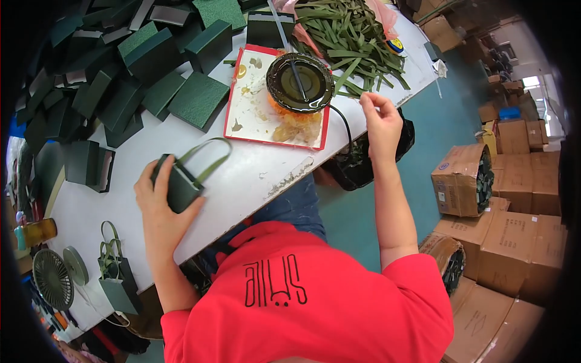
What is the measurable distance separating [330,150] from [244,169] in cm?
18.0

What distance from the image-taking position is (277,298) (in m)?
0.203

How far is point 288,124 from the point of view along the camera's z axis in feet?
1.010

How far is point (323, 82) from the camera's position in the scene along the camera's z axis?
0.287 metres

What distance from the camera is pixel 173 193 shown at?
24.4 centimetres

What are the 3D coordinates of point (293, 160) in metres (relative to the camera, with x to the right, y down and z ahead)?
(0.007, -0.042, 0.360)

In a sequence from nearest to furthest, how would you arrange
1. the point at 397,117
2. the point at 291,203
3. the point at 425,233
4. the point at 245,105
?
the point at 397,117
the point at 245,105
the point at 291,203
the point at 425,233

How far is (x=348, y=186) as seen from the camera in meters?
0.730

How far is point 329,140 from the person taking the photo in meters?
0.381

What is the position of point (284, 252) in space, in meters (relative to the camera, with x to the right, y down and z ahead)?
(-0.009, 0.113, 0.282)

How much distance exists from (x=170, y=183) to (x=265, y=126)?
19.9 cm

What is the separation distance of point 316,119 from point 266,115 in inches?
3.76

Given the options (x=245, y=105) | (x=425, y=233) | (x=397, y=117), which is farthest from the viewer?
(x=425, y=233)

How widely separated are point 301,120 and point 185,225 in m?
0.263

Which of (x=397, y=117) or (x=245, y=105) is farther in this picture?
(x=245, y=105)

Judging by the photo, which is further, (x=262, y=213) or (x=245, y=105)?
(x=262, y=213)

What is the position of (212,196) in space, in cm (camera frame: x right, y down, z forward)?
(-14.6, 2.7, 32.8)

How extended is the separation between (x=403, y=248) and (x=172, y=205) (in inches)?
16.70

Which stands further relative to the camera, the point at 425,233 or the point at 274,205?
the point at 425,233

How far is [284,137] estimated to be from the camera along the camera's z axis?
0.337 meters

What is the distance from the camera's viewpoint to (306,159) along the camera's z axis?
367 millimetres

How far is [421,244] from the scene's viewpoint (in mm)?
1305

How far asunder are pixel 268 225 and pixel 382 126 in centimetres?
32.2
